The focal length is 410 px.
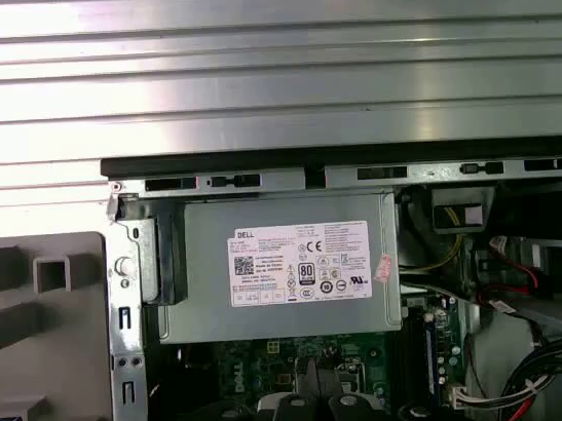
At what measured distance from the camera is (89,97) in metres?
0.385

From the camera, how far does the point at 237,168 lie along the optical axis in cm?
21.7

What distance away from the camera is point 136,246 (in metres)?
0.211

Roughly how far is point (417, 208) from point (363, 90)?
0.123 metres

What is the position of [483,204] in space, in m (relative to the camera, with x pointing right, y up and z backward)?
(0.116, 0.003, -0.230)

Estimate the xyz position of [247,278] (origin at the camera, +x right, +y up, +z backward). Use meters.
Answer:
(-0.018, -0.038, -0.224)

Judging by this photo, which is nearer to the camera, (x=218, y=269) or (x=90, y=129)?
(x=218, y=269)

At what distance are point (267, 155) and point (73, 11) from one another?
0.303m

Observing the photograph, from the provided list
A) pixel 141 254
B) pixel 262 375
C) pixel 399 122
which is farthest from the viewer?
pixel 399 122

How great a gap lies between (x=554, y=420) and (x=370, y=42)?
40.3 cm

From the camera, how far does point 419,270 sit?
14.75 inches

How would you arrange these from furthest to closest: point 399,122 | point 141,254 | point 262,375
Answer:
point 399,122
point 262,375
point 141,254

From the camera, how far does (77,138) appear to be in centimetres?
38.4

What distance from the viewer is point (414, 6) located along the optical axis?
1.278ft

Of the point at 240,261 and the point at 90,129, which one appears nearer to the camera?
the point at 240,261

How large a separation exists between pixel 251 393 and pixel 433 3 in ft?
1.325

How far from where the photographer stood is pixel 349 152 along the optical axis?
21.6 cm

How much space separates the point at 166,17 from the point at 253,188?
25.9 centimetres

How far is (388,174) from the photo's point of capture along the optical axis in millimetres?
217

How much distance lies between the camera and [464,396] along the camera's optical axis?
334mm

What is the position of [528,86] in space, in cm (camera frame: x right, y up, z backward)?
(24.0, 12.0, -38.7)

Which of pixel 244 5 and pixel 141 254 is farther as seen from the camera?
pixel 244 5

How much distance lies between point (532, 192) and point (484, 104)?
144mm
